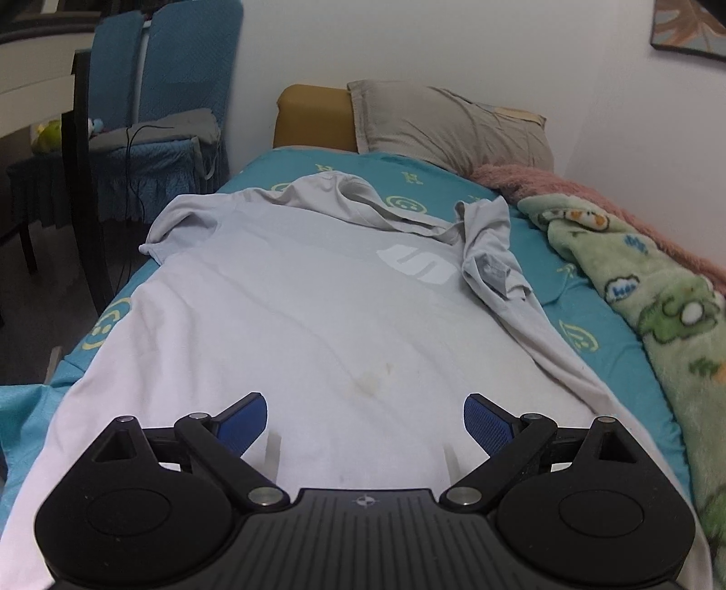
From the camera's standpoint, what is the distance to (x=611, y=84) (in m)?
0.782

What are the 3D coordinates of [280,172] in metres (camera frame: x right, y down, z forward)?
(-0.173, -0.289, 0.620)

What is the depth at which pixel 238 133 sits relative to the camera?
1.032 meters

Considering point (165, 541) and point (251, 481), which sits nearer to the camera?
point (165, 541)

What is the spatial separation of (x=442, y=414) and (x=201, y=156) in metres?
0.904

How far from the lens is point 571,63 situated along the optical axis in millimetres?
842

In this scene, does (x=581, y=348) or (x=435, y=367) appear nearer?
(x=435, y=367)

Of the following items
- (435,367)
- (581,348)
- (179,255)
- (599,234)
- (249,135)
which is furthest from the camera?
(249,135)

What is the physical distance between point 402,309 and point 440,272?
0.099 metres

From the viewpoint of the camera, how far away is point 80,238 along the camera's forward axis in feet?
1.743

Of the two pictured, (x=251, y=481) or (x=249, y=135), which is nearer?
(x=251, y=481)

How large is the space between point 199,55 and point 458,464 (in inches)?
52.04

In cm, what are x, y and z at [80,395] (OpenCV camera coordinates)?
(-17.4, 4.8, 14.6)

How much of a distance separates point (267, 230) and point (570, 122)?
1303mm

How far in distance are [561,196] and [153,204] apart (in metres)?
1.020

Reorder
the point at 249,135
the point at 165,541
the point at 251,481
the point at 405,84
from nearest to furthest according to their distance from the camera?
the point at 165,541, the point at 251,481, the point at 405,84, the point at 249,135

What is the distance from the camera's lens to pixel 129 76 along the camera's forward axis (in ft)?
2.493

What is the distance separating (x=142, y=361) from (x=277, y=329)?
108mm

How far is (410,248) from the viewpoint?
0.420m

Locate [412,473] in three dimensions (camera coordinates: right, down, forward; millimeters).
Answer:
(27, 92, 182)

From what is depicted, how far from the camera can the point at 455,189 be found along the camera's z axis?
77.8 cm

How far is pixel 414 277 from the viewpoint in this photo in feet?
1.192

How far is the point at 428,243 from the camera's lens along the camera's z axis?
441 mm
